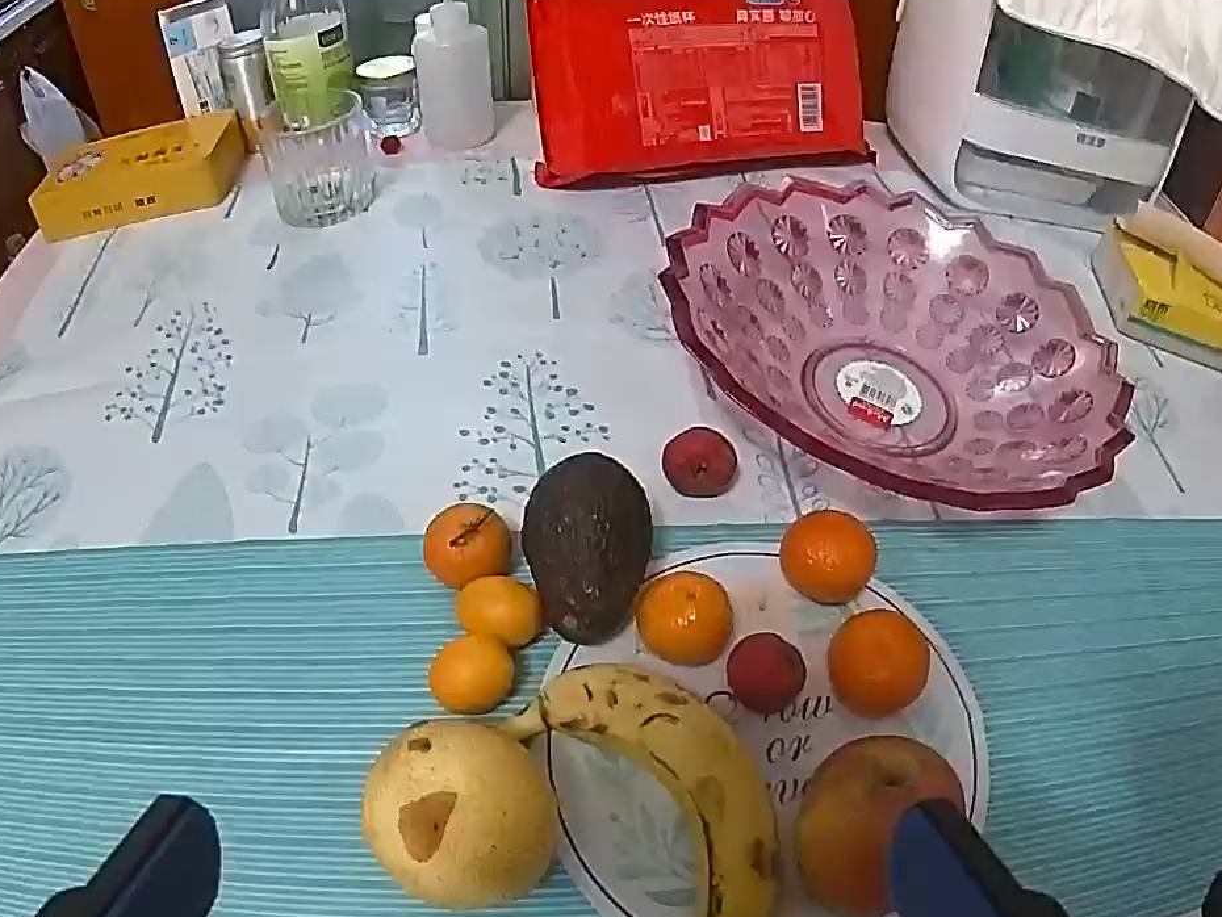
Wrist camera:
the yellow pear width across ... 0.069 meters
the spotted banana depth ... 0.298 meters
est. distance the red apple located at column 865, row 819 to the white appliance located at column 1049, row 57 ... 0.595 meters
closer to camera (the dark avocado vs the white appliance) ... the dark avocado
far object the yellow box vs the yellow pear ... the yellow box
